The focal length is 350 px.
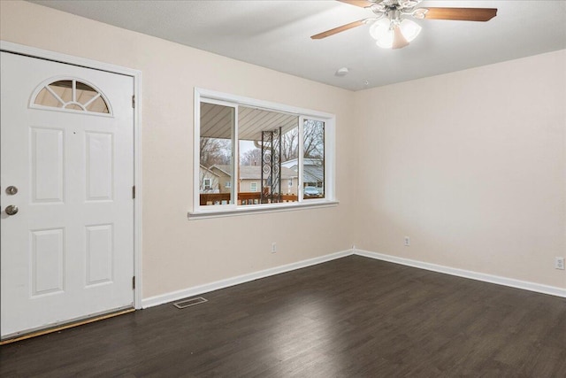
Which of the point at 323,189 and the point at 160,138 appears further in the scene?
the point at 323,189

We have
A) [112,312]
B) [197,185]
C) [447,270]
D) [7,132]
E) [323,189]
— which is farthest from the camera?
[323,189]

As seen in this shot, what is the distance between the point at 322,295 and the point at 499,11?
2.91 m

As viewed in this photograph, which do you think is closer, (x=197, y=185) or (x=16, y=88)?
(x=16, y=88)

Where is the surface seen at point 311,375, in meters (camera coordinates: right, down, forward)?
(0.18, 1.15, 2.16)

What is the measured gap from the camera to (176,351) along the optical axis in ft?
8.02

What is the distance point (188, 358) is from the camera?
2.36 metres

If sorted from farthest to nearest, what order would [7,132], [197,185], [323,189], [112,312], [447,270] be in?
[323,189] > [447,270] > [197,185] > [112,312] > [7,132]

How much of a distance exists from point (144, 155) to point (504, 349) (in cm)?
327

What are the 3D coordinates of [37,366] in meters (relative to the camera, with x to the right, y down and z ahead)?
(-1.56, 1.12, 2.23)

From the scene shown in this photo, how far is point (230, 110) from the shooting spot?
399 centimetres

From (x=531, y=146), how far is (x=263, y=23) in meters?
3.09

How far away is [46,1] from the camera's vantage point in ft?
8.49

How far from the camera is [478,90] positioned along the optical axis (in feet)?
13.6

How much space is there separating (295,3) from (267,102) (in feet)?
5.55

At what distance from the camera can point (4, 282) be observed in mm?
2508

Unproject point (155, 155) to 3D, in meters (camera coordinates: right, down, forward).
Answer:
(-1.20, -0.32, 3.30)

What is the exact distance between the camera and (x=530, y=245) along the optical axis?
381 cm

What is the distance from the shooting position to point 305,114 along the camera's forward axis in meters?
4.77

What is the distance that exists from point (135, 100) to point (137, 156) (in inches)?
19.6

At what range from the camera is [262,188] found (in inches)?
174

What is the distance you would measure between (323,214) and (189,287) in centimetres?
219

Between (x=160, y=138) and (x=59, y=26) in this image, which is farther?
(x=160, y=138)
